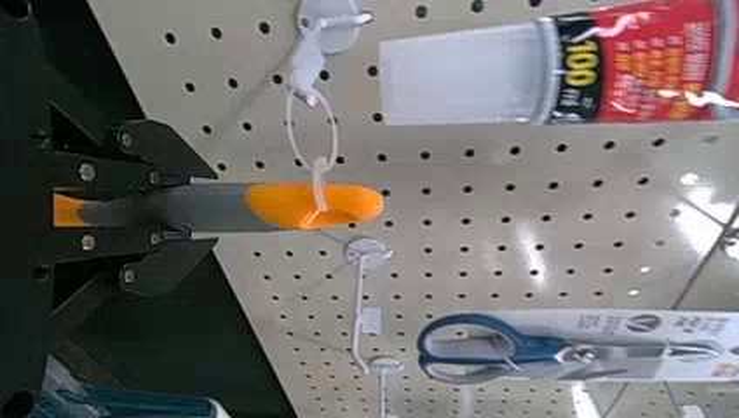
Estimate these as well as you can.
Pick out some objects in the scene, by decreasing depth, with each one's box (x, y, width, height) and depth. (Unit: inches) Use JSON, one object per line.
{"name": "white pegboard hook", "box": [370, 355, 34, 63], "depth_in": 16.2}
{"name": "white pegboard hook", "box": [345, 237, 49, 137], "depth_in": 12.0}
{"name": "blue-handled scissors", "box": [418, 314, 302, 71], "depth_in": 9.0}
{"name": "white pegboard hook", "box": [296, 0, 77, 54], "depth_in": 7.8}
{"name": "clear plastic tube", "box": [380, 0, 359, 125], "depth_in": 4.3}

